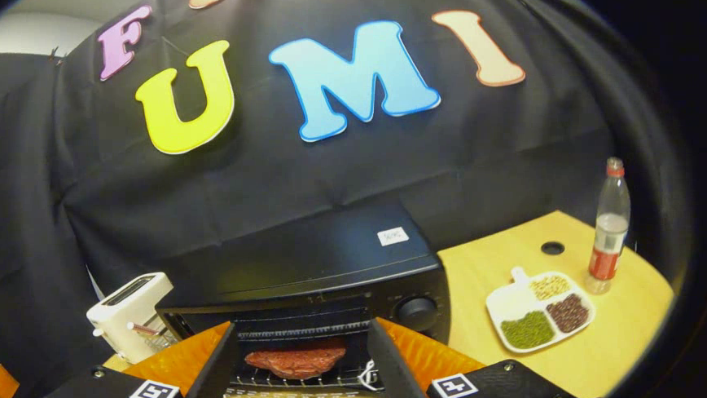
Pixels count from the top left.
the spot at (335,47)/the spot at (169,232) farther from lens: The spot at (169,232)
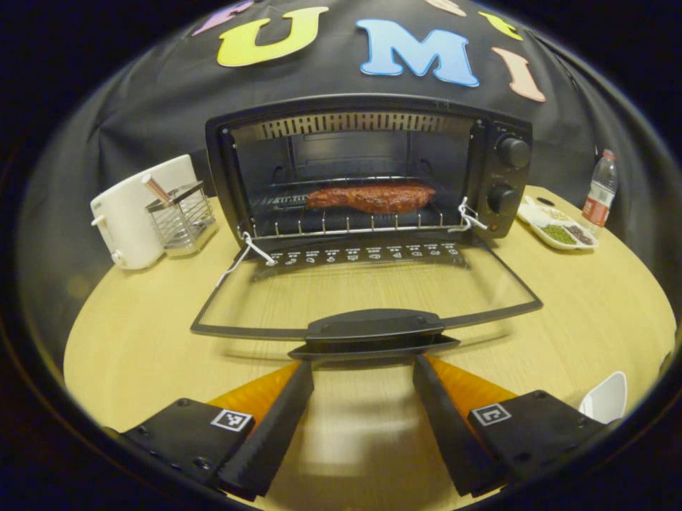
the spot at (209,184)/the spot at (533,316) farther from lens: The spot at (209,184)
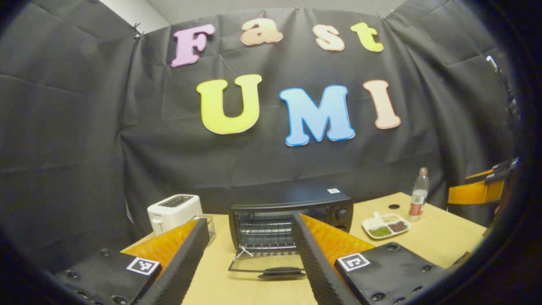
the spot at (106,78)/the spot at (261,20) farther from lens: The spot at (261,20)
